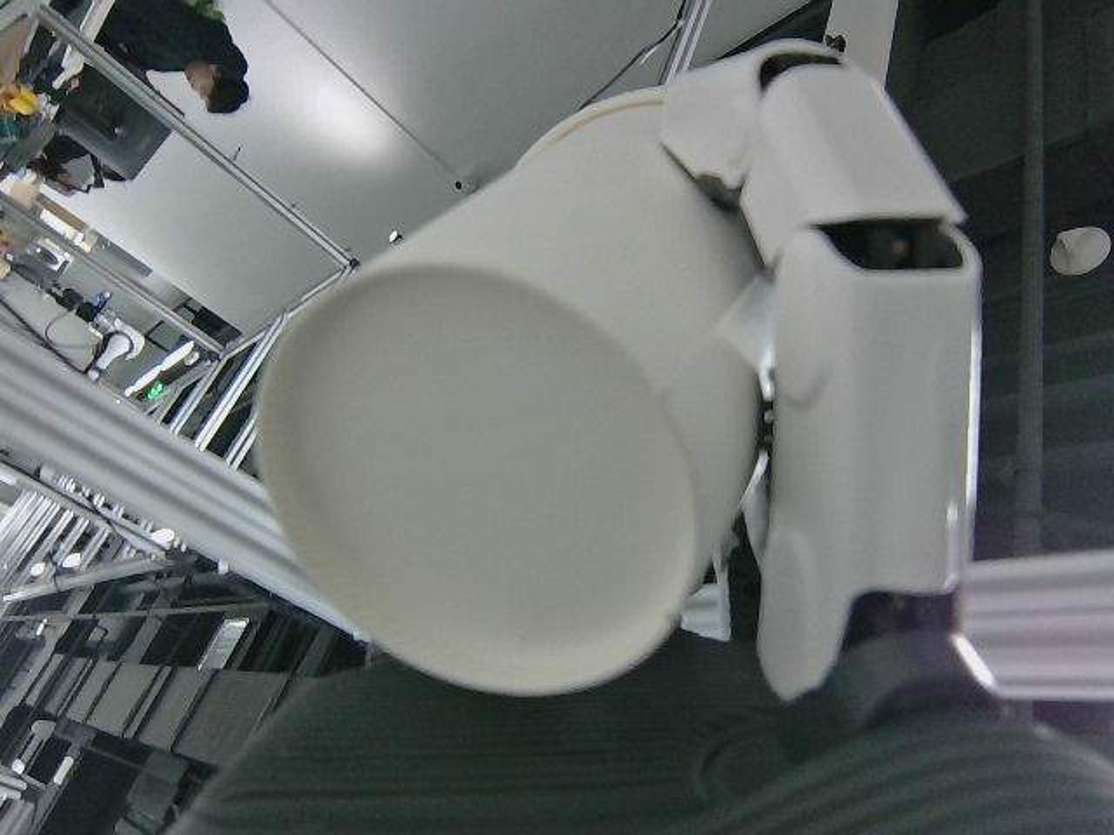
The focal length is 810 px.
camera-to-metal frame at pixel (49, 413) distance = 53.0 cm
